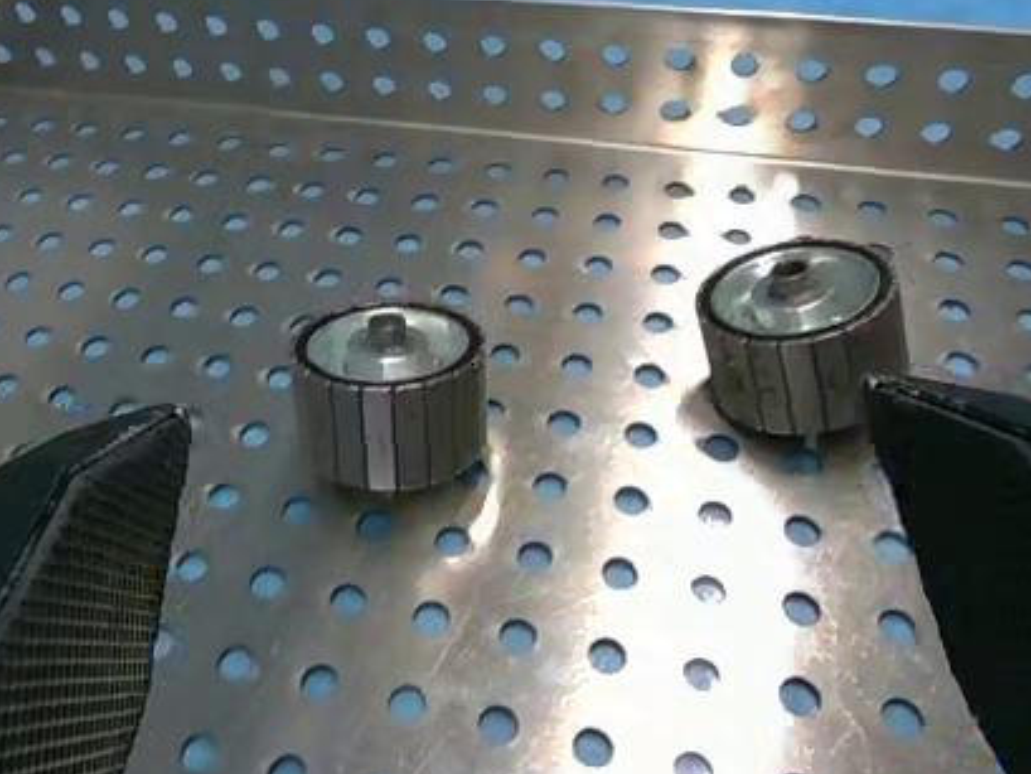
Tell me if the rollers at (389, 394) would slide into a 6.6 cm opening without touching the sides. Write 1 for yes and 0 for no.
1
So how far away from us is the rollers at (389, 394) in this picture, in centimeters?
Looking through the camera, the rollers at (389, 394) is about 20.1 cm away.
